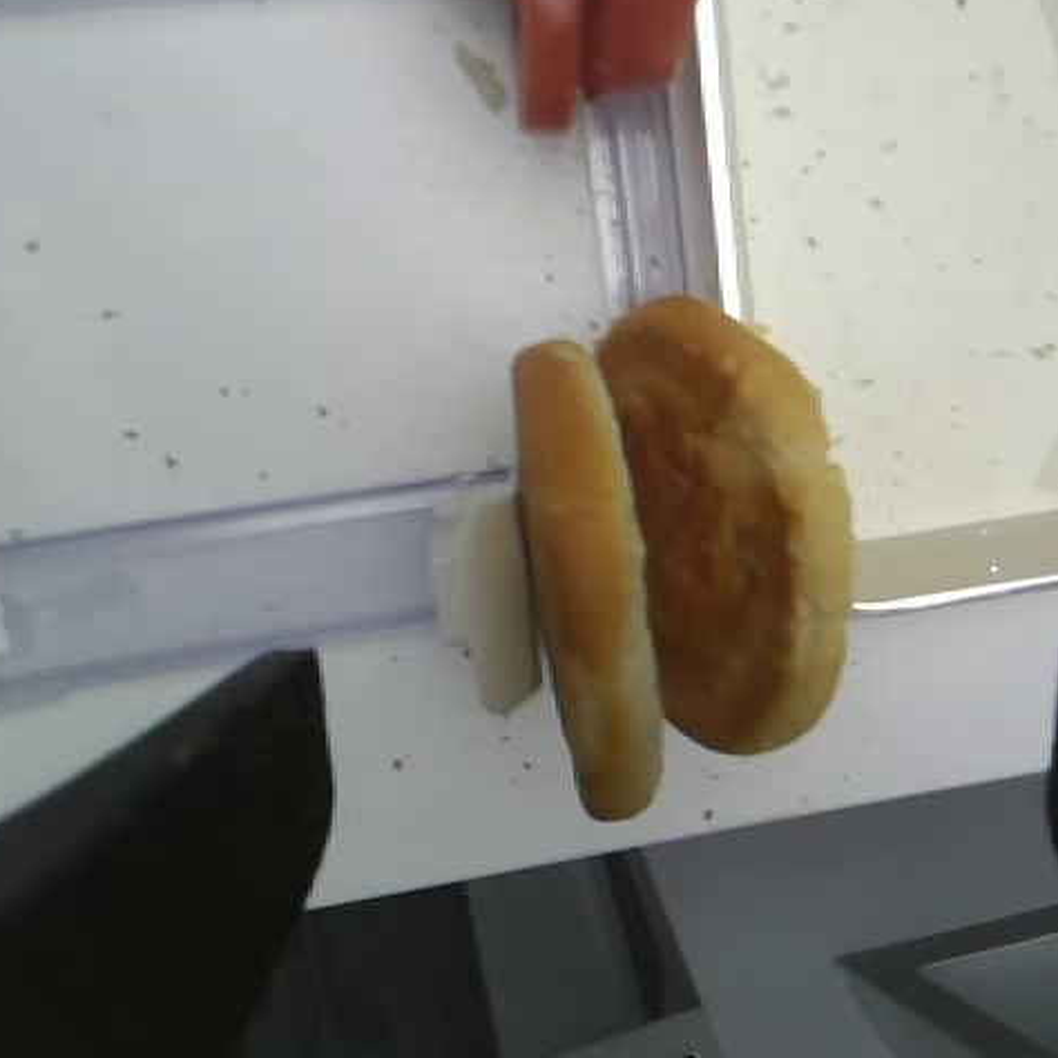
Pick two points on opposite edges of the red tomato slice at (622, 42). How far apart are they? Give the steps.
Physical size ≈ 1.8 cm
Opposite edges: (585, 42), (690, 42)
Size in pixels = 690 − 585 = 105 px
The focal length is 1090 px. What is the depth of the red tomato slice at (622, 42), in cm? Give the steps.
Depth = focal length × physical size / size in pixels = 1090 × 1.8 / 105 = 18.7 cm
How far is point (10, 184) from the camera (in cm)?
22.1
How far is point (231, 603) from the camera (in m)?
0.24
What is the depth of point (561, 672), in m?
0.17
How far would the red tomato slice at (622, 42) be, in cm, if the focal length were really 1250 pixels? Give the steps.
Depth = focal length × physical size / size in pixels = 1250 × 1.8 / 105 = 21.4 cm
